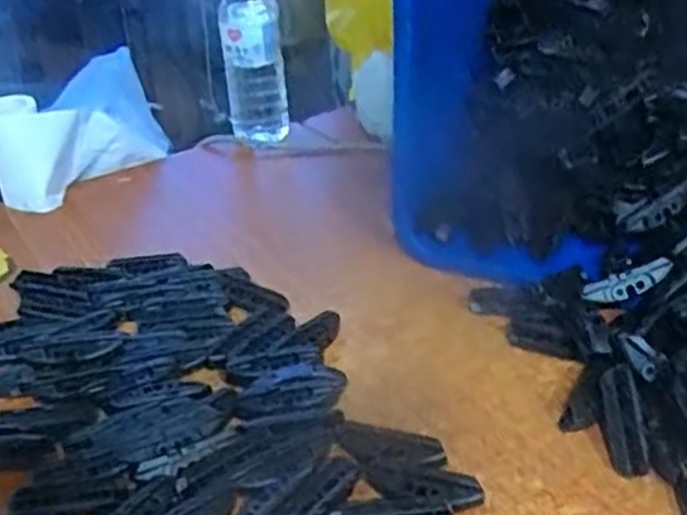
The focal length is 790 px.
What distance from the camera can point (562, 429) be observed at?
531 millimetres

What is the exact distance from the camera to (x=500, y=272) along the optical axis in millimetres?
702

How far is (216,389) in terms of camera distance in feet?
1.839

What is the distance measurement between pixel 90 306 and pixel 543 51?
45.3 centimetres

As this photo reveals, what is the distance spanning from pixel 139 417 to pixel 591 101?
18.40 inches

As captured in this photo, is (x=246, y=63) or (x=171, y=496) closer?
(x=171, y=496)

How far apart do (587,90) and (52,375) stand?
1.680 ft

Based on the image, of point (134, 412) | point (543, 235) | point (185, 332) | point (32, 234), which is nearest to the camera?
point (134, 412)

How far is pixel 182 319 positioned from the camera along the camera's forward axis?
0.637 meters

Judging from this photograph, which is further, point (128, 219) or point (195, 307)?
point (128, 219)

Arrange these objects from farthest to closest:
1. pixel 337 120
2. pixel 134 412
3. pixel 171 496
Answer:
pixel 337 120
pixel 134 412
pixel 171 496

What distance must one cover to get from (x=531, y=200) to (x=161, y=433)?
0.399m

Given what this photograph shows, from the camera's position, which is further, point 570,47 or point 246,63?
point 246,63

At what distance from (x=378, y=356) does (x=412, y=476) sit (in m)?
0.155

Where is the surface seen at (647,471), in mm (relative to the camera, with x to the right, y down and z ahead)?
(188, 132, 489)

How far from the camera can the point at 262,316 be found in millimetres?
629

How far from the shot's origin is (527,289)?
0.634 metres

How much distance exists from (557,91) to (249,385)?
15.57 inches

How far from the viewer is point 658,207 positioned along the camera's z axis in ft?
2.095

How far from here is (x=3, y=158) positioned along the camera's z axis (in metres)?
0.893

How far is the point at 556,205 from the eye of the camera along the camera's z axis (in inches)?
28.03

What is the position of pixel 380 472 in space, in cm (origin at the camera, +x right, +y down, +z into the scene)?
(2.3, 13.2, 48.2)

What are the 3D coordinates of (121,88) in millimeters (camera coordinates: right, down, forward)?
(-289, -220, 1035)
